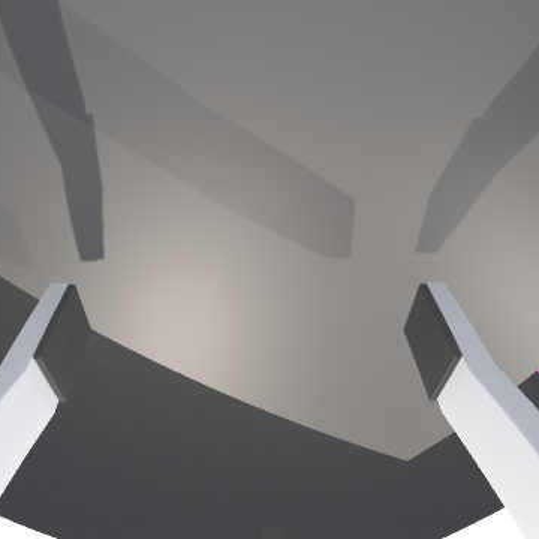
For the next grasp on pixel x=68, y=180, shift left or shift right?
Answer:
left
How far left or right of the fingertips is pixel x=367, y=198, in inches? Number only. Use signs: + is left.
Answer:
-1.3
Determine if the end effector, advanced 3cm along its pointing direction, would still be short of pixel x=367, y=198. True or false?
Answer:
false
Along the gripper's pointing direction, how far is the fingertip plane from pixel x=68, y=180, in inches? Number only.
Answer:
0.7
